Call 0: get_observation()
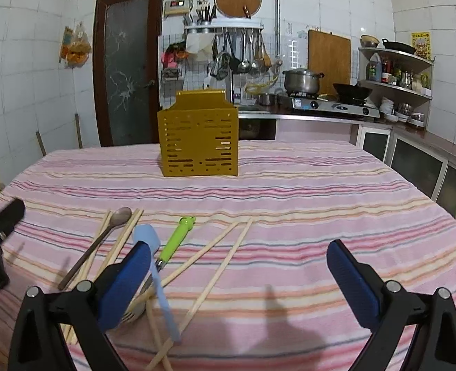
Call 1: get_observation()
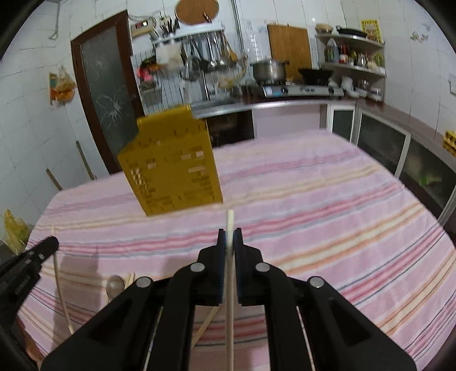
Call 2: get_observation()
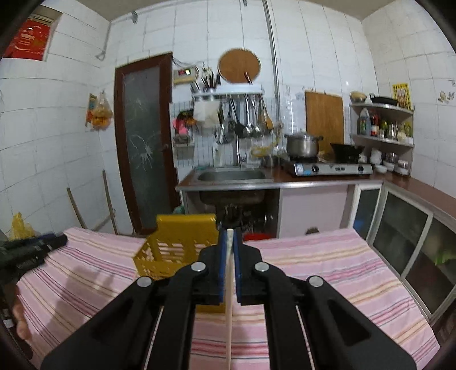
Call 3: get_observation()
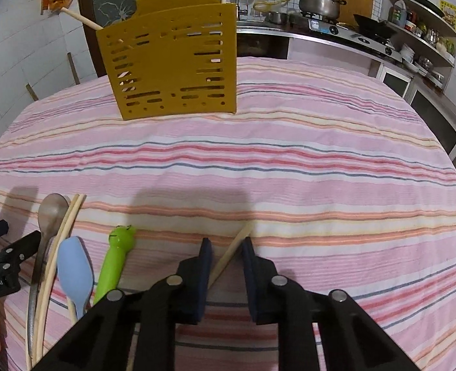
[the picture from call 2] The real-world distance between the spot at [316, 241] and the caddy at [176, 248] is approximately 37 cm.
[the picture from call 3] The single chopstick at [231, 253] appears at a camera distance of 12 cm.
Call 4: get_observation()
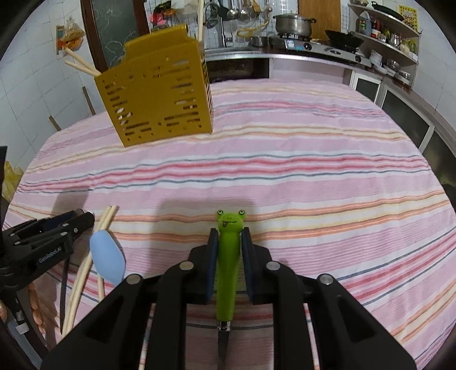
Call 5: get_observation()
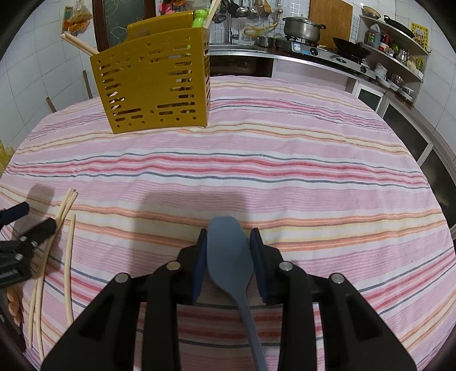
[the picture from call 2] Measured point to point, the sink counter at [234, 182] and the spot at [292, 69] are 120 cm apart.
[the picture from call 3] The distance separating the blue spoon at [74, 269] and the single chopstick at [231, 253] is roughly 12 cm.
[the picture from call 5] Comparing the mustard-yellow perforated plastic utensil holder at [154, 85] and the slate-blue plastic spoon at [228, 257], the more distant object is the mustard-yellow perforated plastic utensil holder.
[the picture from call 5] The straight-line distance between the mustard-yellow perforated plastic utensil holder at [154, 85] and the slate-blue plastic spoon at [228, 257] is 20 cm.
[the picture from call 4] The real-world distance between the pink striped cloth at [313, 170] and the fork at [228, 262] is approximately 13 cm.
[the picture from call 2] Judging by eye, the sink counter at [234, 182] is 104 cm from the camera.
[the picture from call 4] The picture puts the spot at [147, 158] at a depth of 21 cm.
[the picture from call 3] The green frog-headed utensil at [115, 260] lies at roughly 11 cm from the camera.
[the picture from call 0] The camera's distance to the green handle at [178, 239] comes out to 25 cm.
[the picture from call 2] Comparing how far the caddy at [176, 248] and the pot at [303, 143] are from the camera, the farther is the pot.
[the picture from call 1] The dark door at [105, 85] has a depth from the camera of 111 cm.
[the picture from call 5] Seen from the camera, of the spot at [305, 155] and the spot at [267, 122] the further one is the spot at [267, 122].
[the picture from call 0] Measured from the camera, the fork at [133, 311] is 16 cm away.
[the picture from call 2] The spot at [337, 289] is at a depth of 27 cm.
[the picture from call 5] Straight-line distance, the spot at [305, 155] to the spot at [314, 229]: 9 cm.
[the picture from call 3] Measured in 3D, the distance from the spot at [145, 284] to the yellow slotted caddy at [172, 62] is 20 cm.
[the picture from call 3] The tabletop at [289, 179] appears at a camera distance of 16 cm.
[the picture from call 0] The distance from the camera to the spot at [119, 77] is 147 cm.
